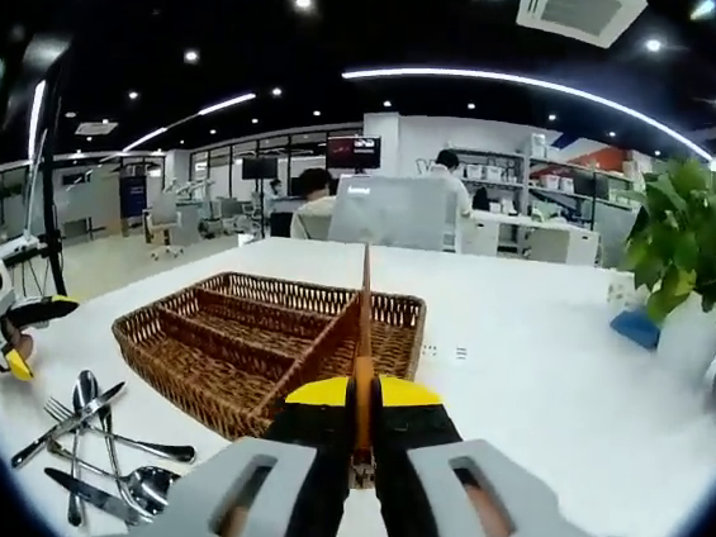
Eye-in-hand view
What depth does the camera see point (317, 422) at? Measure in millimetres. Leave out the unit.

75

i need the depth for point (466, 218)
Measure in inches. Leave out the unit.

85.9

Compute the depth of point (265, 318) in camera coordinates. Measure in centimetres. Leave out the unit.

33.7

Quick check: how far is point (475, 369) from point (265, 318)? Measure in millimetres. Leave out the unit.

273

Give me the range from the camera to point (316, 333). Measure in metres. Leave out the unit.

0.315

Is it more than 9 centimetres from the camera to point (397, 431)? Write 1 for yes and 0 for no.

0

